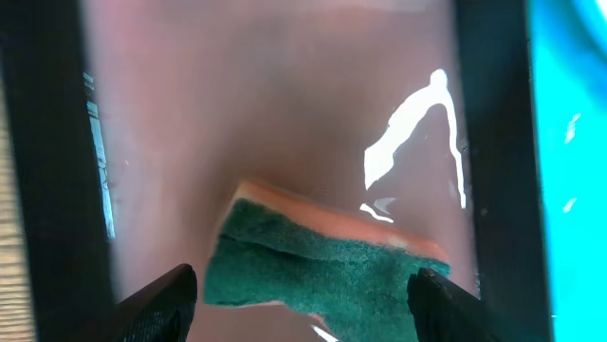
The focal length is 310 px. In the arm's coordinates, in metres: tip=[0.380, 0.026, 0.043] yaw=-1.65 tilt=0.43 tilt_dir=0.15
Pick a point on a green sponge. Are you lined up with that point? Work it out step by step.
Green sponge: pixel (327, 271)
Spot straight below the gripper: (309, 255)
Gap right in the picture ≈ 0.007 m
Gap up in the picture ≈ -0.005 m
Picture right, in the arm's axes = (cos(yaw), sin(yaw)) = (cos(-1.65), sin(-1.65)) = (-0.079, -0.997)
Picture up, in the arm's axes = (-sin(yaw), cos(yaw)) = (0.997, -0.079)
Move = gap right * picture right + gap up * picture up = 0.007 * (-0.079, -0.997) + (-0.005) * (0.997, -0.079) = (-0.006, -0.007) m
New position = tip + move = (0.380, 0.026) + (-0.006, -0.007) = (0.374, 0.019) m
Length of the move = sqrt((-0.006)^2 + (-0.007)^2) = 0.009 m
Lined up (within 0.02 m)? 0.009 < 0.02, so yes
